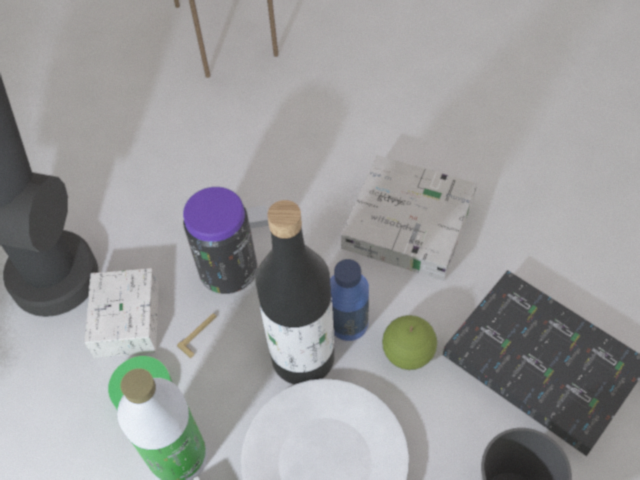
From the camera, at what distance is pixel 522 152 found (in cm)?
114.7

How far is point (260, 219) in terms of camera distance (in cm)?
108.6

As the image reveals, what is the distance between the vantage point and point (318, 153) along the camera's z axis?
116.0 centimetres

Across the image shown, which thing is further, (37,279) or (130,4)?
(130,4)

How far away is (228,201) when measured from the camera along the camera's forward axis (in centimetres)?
95.3

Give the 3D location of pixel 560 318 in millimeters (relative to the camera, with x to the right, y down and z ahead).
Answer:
(284, 93, 979)

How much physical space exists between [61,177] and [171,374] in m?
0.350

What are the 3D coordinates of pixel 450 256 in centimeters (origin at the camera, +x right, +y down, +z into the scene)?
(16.1, 2.0, 102.0)

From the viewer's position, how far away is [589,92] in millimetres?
1201

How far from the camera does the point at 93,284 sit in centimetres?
100.9

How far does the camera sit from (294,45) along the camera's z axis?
4.187 ft

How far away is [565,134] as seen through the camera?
1.161m

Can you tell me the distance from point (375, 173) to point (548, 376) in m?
0.341

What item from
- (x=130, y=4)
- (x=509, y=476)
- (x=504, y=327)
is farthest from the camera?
(x=130, y=4)

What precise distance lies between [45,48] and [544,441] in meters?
0.945

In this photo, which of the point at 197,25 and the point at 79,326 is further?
the point at 197,25

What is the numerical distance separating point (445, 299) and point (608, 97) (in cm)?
41.7
